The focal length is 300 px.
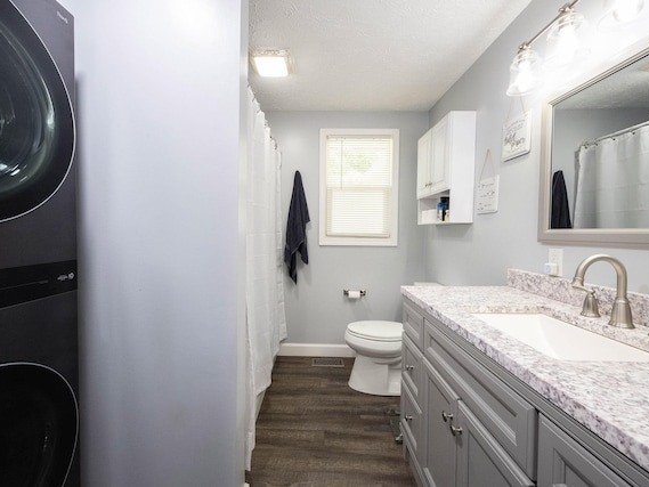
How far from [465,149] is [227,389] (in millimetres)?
1967

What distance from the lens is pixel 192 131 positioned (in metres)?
1.03

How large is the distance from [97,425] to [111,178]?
888 mm

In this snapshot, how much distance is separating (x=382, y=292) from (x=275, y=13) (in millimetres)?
2312

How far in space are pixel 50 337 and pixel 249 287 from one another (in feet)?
2.75

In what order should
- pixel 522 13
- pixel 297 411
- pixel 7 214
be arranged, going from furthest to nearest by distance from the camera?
pixel 297 411, pixel 522 13, pixel 7 214

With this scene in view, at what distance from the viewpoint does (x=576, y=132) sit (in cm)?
129

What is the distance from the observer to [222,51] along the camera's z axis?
1023 millimetres

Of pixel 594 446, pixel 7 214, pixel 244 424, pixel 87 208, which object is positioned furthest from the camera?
pixel 244 424

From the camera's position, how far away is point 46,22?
0.76 m

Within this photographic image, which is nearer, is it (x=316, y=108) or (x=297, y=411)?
(x=297, y=411)

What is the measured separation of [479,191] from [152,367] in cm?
202

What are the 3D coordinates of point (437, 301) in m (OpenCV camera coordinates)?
(0.48, 0.25, 1.31)

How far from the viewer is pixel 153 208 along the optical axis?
3.38ft

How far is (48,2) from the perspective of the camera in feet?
2.53

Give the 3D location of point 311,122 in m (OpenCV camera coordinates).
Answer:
(-0.13, -1.16, 2.86)

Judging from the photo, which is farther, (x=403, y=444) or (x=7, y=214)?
(x=403, y=444)

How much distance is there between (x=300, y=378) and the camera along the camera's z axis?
247 centimetres

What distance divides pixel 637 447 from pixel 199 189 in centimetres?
118

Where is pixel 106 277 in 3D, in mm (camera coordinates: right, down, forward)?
(-775, 121, 1022)

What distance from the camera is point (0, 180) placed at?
664mm

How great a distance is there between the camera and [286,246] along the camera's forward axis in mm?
2805

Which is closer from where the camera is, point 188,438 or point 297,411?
point 188,438
